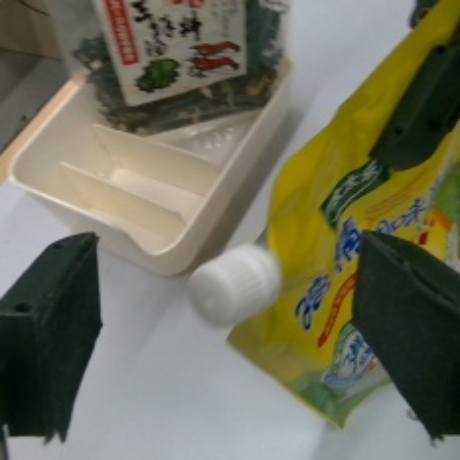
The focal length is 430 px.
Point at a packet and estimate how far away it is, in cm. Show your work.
Location: (178, 58)
Opposite edges: (68, 67), (277, 67)
Span in the image = 277 - 68 = 209 px
Actual span ≈ 16.6 cm
Distance = focal length * actual span / span in the image = 430 * 16.6 / 209 = 34.2 cm
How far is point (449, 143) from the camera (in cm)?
17.0
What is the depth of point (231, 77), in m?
0.342
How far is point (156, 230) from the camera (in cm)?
35.0
